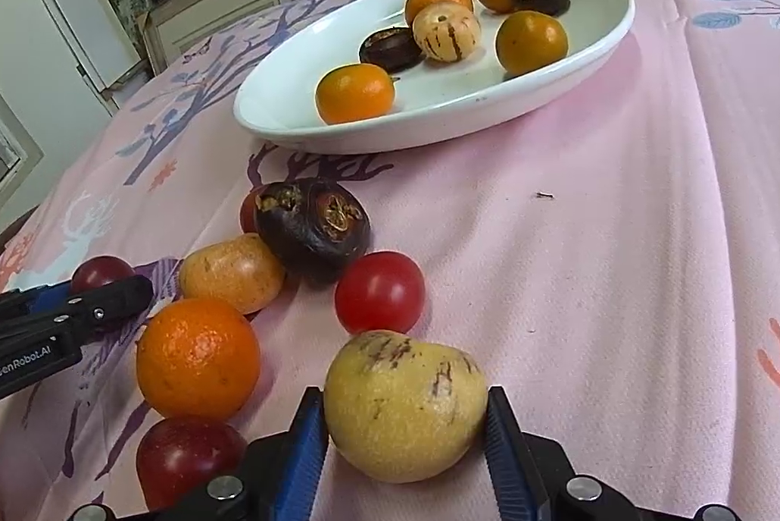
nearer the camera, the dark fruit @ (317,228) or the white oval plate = The dark fruit.
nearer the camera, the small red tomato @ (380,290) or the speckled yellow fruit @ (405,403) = The speckled yellow fruit.
